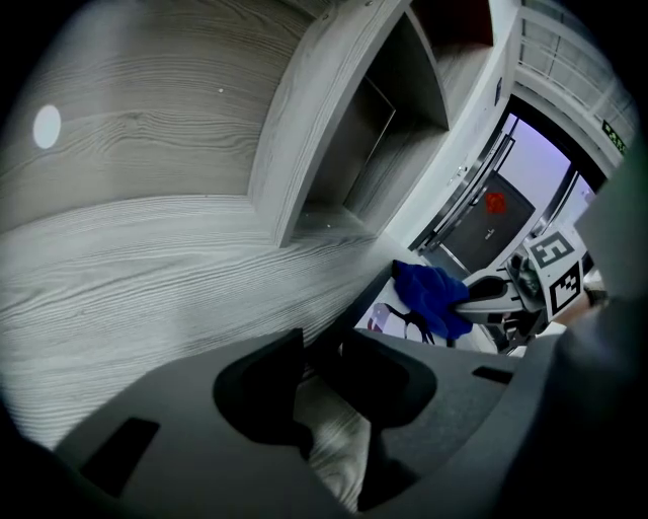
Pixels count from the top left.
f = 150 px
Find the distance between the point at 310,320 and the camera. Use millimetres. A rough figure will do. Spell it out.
one hundred twenty-one millimetres
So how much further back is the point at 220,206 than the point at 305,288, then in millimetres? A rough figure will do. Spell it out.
thirty-four millimetres
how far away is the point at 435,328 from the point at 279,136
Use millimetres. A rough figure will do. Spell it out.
two hundred eighty millimetres
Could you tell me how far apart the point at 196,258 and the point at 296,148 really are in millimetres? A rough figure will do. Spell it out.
one hundred thirty-six millimetres
